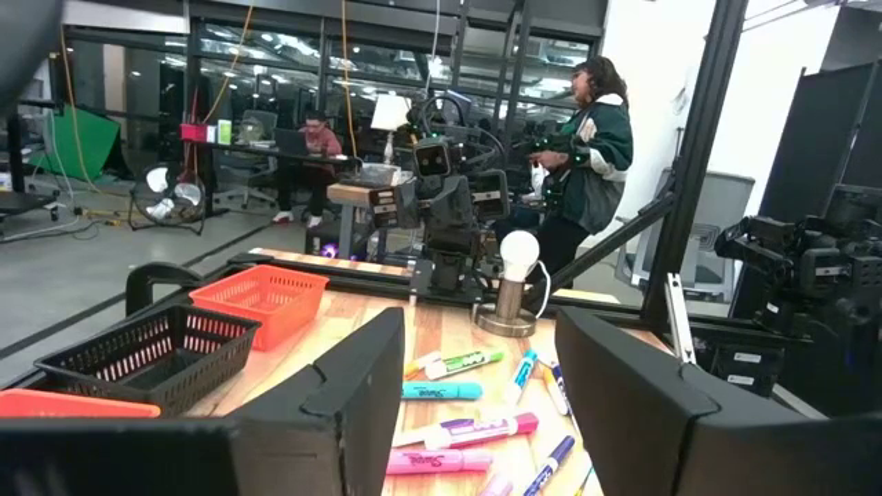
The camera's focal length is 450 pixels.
- I want to know how far the blue marker at (558,455) is from the camera. (Unit: cm) Just the number.
= 40.4
- Say the move that gets the fingers lined up with the blue marker at (558,455). (Unit: cm) Just the number. Use signs: + is right and down.
= 9.3, 25.6
